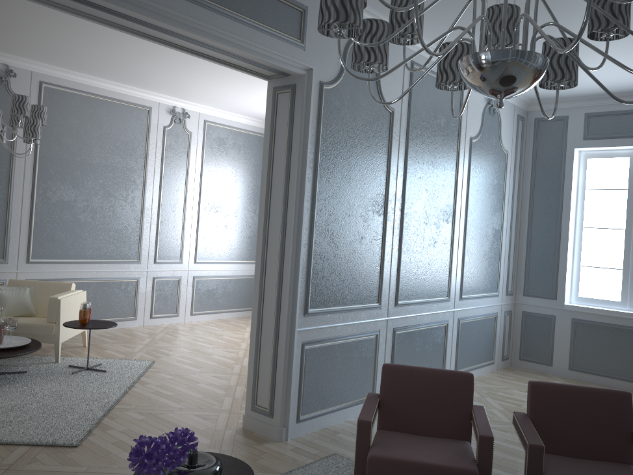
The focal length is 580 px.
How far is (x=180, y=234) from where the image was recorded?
7178 millimetres

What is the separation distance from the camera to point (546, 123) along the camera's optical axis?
19.2ft

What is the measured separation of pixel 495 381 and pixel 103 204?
14.7ft

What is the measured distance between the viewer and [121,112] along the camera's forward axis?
6485 millimetres

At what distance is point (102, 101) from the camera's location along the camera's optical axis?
248 inches

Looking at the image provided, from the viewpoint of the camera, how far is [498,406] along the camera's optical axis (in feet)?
14.7

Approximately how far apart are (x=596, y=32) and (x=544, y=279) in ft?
14.4

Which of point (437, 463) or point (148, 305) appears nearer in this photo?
point (437, 463)

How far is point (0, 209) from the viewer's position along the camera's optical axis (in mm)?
5598

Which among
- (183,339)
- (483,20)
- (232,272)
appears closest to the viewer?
(483,20)

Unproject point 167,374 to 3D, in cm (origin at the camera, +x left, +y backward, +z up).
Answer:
(122, -478, -113)

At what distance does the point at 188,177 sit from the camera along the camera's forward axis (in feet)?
23.6

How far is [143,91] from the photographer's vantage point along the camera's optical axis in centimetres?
663

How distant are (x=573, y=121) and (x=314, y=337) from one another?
374 cm

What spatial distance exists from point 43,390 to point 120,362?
0.95 m

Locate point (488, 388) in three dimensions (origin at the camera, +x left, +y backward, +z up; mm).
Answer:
(-1491, -5008, -1312)

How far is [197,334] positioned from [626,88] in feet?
16.5

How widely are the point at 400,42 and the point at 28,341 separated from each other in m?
3.86

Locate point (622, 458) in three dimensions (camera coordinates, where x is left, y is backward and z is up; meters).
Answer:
(-1.37, -2.58, -0.99)

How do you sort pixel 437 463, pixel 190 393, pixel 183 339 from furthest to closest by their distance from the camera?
pixel 183 339, pixel 190 393, pixel 437 463

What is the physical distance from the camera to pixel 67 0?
2481 mm

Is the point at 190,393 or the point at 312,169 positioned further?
the point at 190,393
